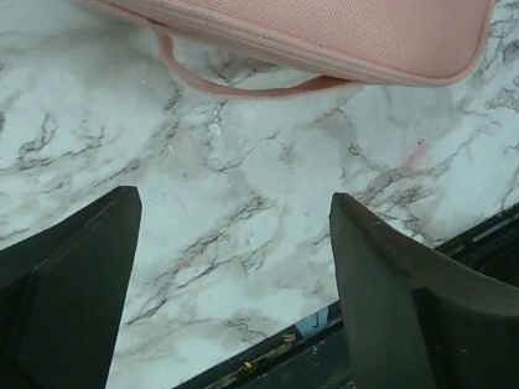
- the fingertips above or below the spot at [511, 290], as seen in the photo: above
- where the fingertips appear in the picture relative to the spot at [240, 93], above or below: below
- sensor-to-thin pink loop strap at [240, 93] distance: 30.4 cm
